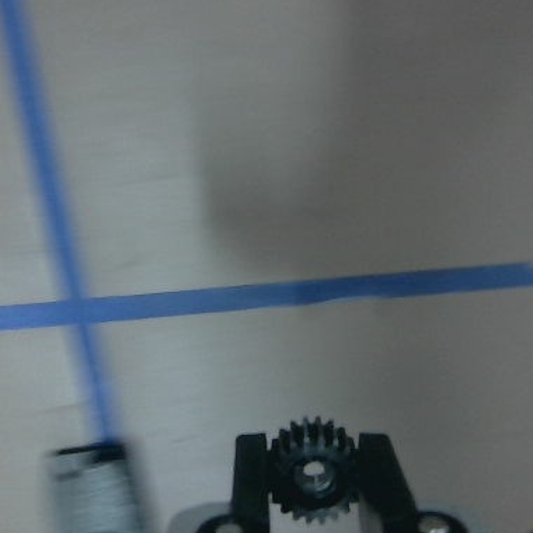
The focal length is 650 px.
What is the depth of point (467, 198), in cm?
24.9
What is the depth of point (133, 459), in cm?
27.1
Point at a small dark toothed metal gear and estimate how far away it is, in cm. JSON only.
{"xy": [312, 455], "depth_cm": 14.6}
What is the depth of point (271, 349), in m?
0.261
